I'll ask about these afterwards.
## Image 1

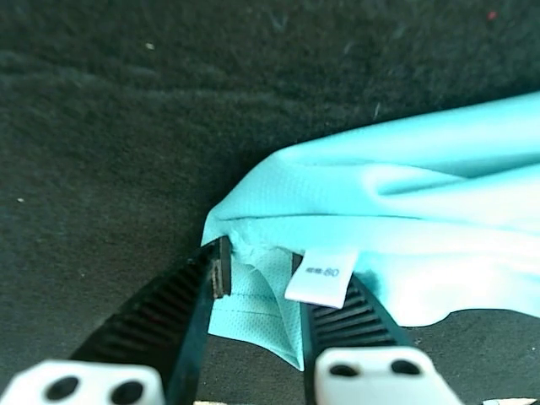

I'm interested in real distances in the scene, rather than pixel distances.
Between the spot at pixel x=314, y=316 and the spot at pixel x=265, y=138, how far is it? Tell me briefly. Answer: Approximately 5.6 cm.
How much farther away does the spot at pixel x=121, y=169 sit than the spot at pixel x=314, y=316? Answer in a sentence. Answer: The spot at pixel x=121, y=169 is 3.3 cm farther back.
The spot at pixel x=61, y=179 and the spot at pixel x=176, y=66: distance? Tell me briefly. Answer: ~5.9 cm
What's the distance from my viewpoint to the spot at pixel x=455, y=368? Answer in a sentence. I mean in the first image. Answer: The depth is 21.2 cm.
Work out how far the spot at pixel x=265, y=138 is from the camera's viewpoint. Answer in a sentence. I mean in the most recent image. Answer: The spot at pixel x=265, y=138 sits about 12.1 cm away.
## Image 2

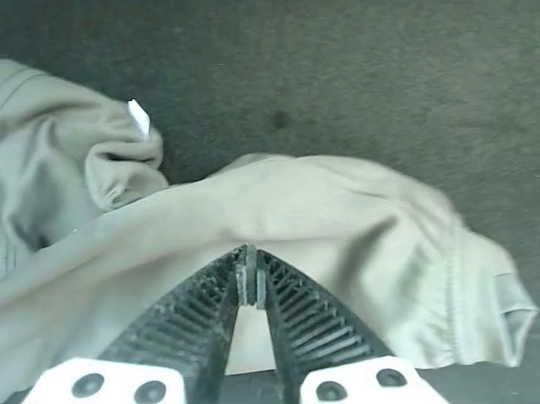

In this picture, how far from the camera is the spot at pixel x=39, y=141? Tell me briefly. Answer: Maybe 16.0 cm.
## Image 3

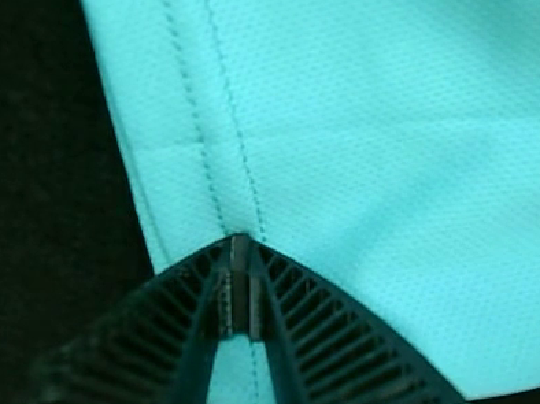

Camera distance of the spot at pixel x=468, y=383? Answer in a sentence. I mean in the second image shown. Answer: The spot at pixel x=468, y=383 sits about 23.3 cm away.
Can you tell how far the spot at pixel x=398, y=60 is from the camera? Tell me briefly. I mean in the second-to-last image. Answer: Around 20.1 cm.
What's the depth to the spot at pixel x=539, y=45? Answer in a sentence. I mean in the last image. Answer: It's about 14.2 cm away.
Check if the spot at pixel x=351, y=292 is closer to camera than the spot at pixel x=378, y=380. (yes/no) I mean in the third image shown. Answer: no
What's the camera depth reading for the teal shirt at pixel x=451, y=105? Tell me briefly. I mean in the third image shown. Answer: Looks like 14.4 cm.
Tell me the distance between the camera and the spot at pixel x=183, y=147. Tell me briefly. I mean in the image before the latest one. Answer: 21.5 cm from the camera.
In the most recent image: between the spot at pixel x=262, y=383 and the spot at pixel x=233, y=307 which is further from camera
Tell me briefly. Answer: The spot at pixel x=262, y=383.
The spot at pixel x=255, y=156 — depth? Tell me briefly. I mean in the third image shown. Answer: Estimated at 13.9 cm.
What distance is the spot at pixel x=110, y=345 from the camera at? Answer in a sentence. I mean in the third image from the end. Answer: It's about 8.4 cm away.
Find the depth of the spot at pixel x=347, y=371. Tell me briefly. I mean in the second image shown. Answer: 7.0 cm.
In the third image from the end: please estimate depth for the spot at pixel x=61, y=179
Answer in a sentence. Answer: The depth is 13.3 cm.
